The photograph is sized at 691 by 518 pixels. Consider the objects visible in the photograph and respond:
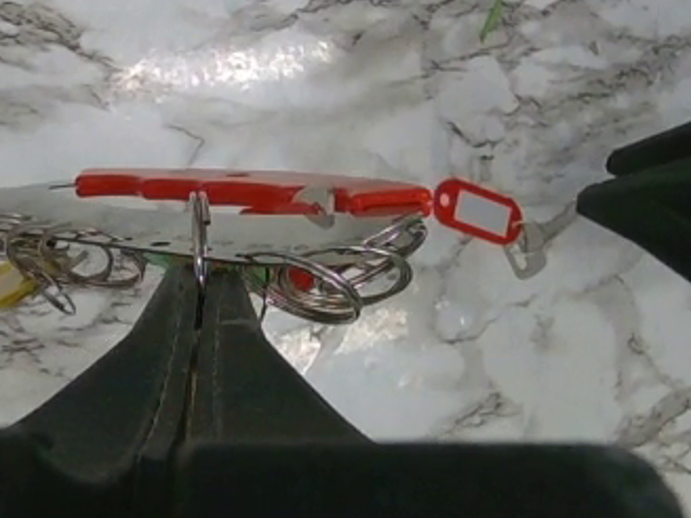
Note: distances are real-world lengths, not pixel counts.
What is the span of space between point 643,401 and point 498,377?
0.094 metres

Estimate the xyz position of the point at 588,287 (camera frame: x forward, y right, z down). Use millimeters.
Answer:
(425, 118, 13)

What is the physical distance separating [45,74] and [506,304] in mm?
233

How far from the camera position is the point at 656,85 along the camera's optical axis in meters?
0.436

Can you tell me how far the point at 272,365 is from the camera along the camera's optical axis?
0.099 meters

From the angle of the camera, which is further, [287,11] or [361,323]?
[361,323]

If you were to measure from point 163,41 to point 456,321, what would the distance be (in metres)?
0.182

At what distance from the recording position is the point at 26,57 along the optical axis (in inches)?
11.28

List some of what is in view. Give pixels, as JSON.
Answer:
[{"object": "keyring", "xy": [196, 224]}]

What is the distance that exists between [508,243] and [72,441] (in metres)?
0.338

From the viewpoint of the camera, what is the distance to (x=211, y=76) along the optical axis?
0.321 m

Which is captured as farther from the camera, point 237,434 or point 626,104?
point 626,104

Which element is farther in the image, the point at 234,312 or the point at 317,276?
the point at 317,276

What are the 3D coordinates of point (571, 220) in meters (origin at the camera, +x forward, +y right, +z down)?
(0.417, 0.108, -0.020)

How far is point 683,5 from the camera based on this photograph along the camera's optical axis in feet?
1.445

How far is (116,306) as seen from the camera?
313 millimetres

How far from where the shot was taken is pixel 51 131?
0.294 metres

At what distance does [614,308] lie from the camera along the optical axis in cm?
43.4
